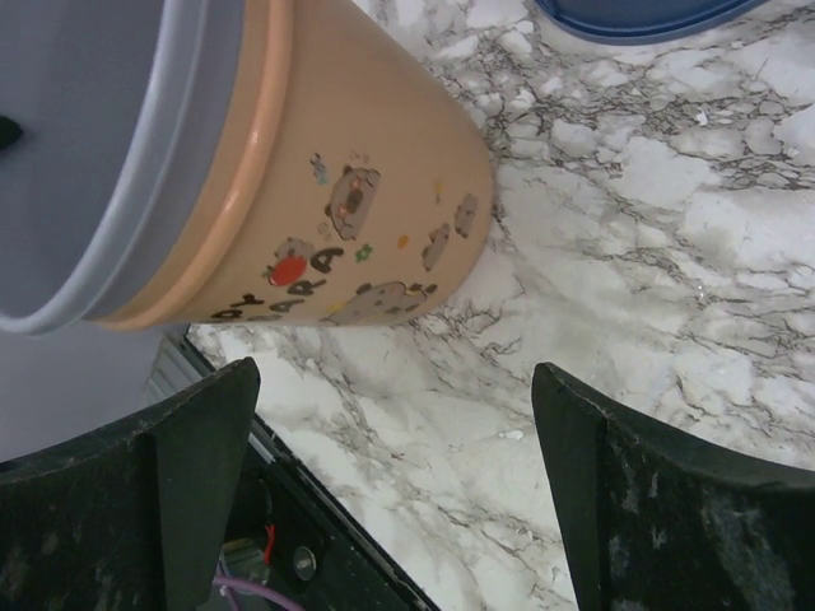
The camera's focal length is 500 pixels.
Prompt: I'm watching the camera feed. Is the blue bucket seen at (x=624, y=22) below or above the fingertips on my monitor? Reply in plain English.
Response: In the camera image, the blue bucket seen at (x=624, y=22) is above the fingertips.

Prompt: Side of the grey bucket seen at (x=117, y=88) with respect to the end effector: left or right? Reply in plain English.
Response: For the grey bucket seen at (x=117, y=88), it's left.

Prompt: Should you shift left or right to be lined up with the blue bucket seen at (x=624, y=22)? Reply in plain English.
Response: That's right.

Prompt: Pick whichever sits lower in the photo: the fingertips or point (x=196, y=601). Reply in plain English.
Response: In the photo, point (x=196, y=601) appears lower than the fingertips.

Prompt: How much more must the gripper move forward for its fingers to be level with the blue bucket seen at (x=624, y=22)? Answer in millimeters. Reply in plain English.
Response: 286 millimetres forward.

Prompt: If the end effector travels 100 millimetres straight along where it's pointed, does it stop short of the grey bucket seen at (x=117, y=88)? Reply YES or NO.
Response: YES

